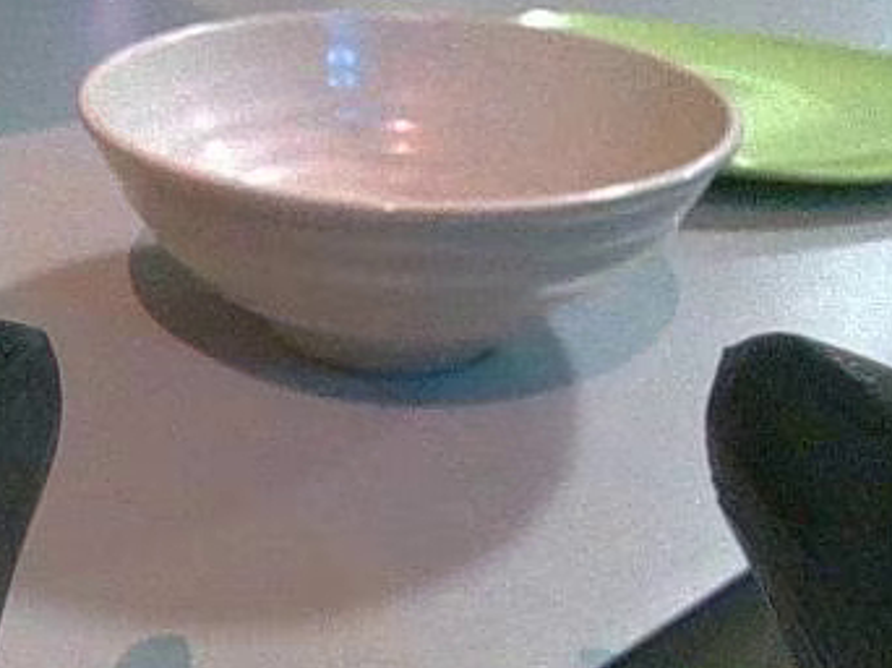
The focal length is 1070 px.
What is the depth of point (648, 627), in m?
0.198
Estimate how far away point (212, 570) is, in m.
0.211
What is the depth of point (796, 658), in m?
0.087
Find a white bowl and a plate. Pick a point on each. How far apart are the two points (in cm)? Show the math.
White bowl: pixel (282, 129), depth ≈ 32.6 cm
Plate: pixel (833, 116), depth ≈ 46.2 cm
Difference across the image ≈ 23.9 cm
Depth difference = 46.2 − 32.6 = 13.6 cm
Straight-line distance = √(difference across the image² + depth difference²) = √(23.9² + 13.6²) = 27.5 cm
